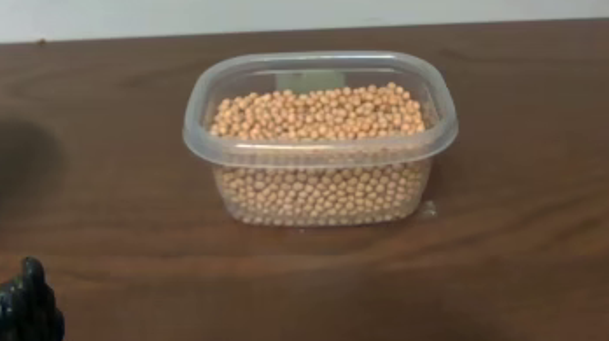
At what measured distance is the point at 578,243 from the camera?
1.089 feet

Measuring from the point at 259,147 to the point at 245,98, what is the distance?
7.1 cm

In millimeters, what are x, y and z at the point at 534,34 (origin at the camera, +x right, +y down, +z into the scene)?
(241, -143, 573)

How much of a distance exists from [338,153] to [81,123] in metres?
0.256

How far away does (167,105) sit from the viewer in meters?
0.480

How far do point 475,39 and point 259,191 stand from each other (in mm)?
349

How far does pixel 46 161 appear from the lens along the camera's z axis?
16.59 inches

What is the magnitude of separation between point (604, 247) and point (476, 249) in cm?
7.5

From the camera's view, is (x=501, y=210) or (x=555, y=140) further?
(x=555, y=140)

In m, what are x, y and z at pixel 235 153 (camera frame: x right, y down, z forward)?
(-0.036, -0.010, 0.304)

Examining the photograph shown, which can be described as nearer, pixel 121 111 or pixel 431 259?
pixel 431 259

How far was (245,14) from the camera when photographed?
0.589 metres

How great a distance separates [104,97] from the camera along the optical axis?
0.496 meters

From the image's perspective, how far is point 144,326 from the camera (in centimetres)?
30.0

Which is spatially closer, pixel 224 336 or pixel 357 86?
pixel 224 336

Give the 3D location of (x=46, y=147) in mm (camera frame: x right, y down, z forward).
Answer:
(-194, -18, 436)

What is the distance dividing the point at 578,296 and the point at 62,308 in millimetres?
274

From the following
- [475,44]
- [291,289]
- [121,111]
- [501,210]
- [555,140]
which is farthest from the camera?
[475,44]

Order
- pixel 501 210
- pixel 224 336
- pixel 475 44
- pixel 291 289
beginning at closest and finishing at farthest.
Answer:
1. pixel 224 336
2. pixel 291 289
3. pixel 501 210
4. pixel 475 44

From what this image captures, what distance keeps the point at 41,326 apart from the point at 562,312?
0.879ft

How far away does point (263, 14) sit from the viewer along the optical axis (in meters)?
0.590

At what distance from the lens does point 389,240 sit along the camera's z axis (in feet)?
1.120

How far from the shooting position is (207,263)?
0.334 meters
